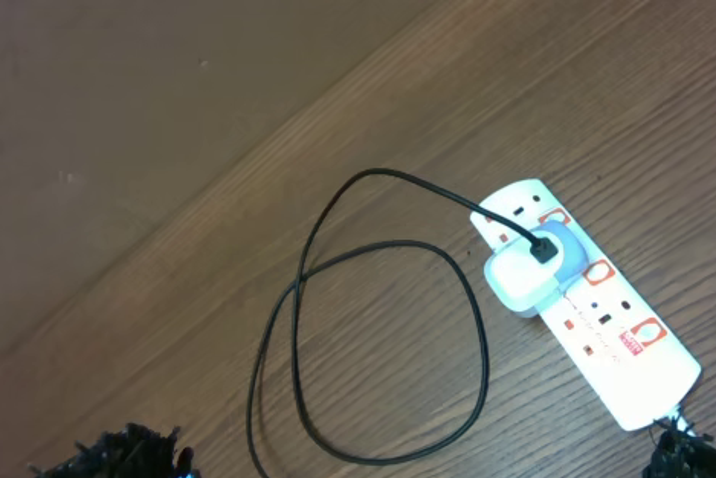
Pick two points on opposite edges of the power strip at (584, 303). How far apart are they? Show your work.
True size ≈ 6.5 cm
Edge pixels: (550, 329), (622, 275)
Size in the image = √((622 - 550)² + (329 - 275)²) = 90 px
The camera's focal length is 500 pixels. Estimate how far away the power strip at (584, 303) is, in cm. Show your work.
Depth = focal length × true size / size in the image = 500 × 6.5 / 90 = 36.1 cm
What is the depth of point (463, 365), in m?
0.41
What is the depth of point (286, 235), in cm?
52.5
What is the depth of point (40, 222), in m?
0.54
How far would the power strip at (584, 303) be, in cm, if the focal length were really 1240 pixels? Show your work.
Depth = focal length × true size / size in the image = 1240 × 6.5 / 90 = 89.6 cm
